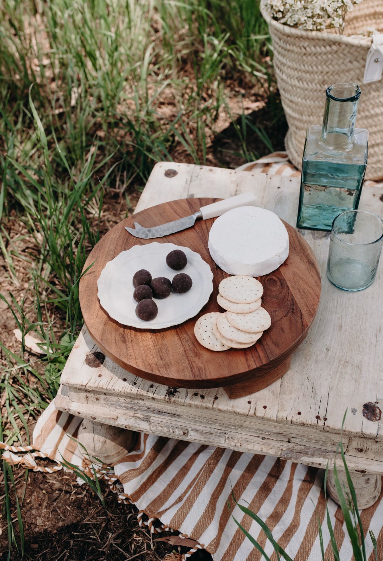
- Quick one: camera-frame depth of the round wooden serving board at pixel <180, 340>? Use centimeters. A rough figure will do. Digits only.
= 102
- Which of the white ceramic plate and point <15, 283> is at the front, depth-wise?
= white ceramic plate
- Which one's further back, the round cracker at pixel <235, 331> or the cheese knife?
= cheese knife
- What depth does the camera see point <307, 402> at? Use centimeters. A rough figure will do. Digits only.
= 104
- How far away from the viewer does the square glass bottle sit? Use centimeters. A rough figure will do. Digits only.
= 113
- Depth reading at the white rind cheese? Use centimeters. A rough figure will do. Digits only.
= 110
